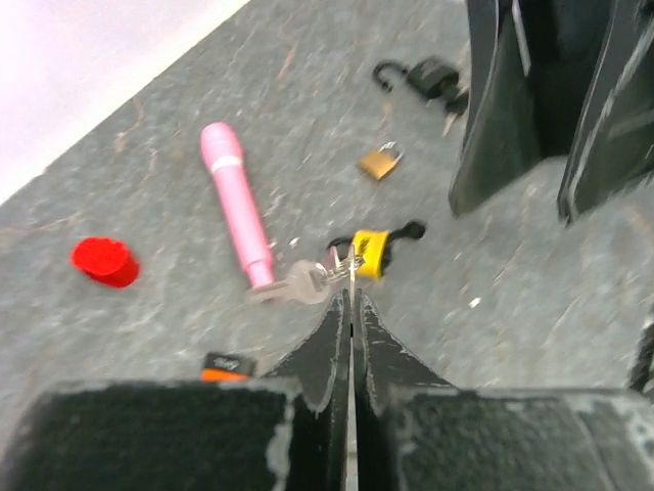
### For this image, determine the depth of the spot at pixel (x=385, y=84).
approx. 0.604 meters

### Estimate the camera's range to the spot at pixel (x=571, y=452).
approx. 0.030 meters

### Work out how far the spot at pixel (x=263, y=314) is from the camera's viewpoint.
approx. 0.455 meters

### Guess how far the spot at pixel (x=220, y=62) is from the lens.
approx. 0.672 meters

### The spot at pixel (x=605, y=46) vs the spot at pixel (x=558, y=126): is the first one farther from the camera?
no

### Camera-to-spot at pixel (x=549, y=400) range?
approx. 0.032 meters

### Now find how far the spot at pixel (x=605, y=46) is from the spot at pixel (x=558, y=126).
approx. 0.065 meters

### Taking depth into account, what's the distance between the spot at pixel (x=571, y=452) and the spot at pixel (x=220, y=62)?
approx. 0.725 meters

